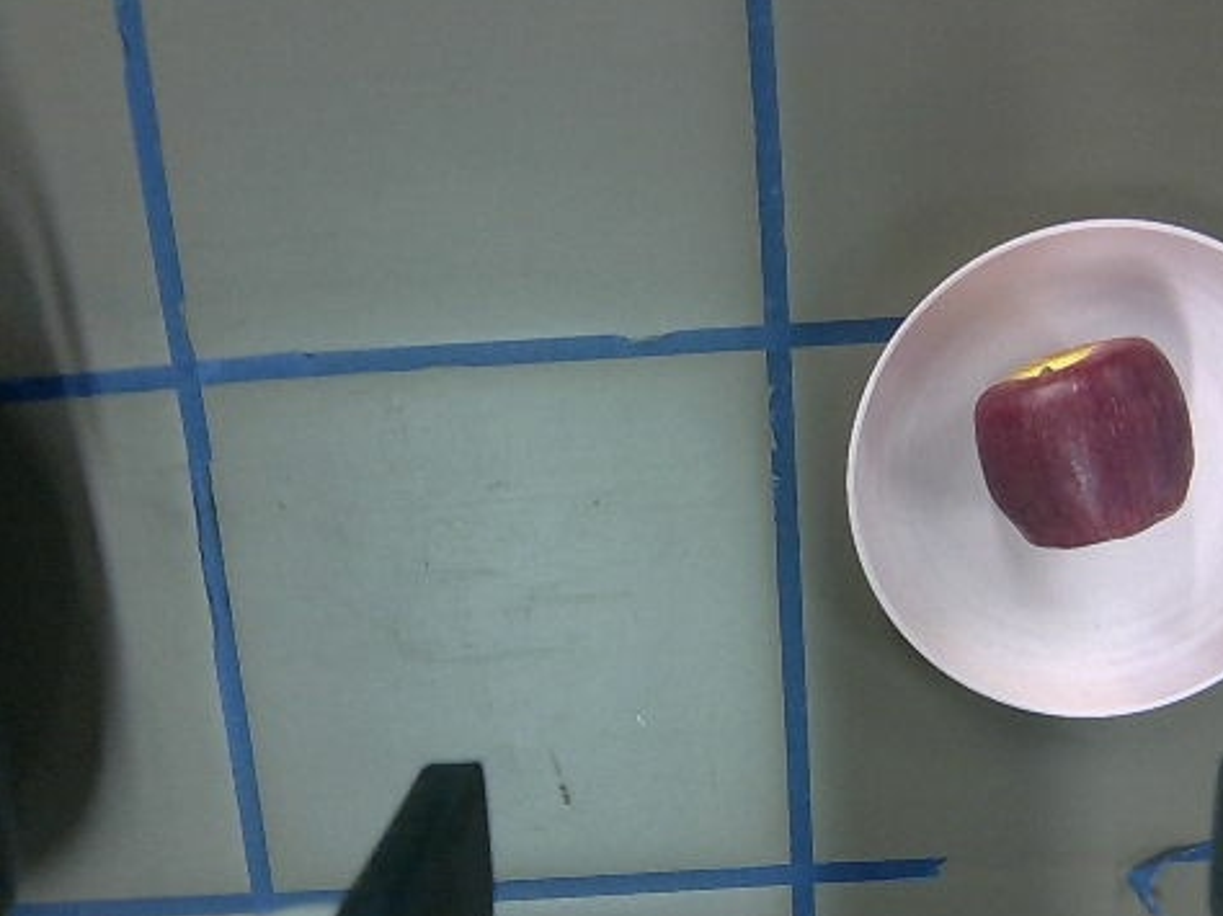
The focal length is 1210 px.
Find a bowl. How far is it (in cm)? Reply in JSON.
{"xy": [1115, 628], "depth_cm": 50.5}
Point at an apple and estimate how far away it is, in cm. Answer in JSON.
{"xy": [1082, 434], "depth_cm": 41.1}
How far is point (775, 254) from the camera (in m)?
0.478
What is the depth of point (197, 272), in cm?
47.8
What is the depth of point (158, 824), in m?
0.527
